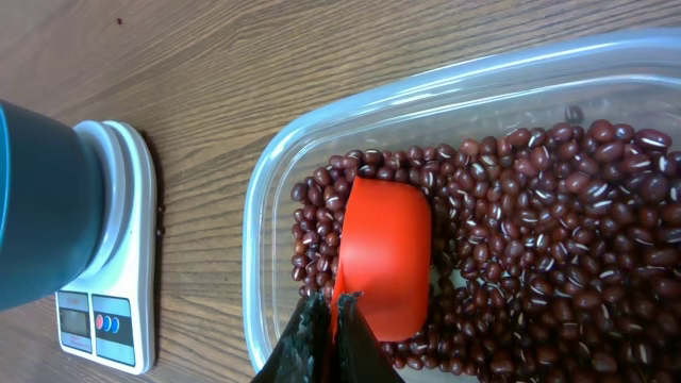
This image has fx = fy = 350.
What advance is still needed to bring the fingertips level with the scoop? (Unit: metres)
0.024 m

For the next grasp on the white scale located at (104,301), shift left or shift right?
left

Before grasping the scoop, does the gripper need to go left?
no

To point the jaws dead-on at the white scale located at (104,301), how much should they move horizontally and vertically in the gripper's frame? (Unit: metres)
left 0.203 m; down 0.141 m

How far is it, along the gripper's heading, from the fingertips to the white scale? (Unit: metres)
0.157 m

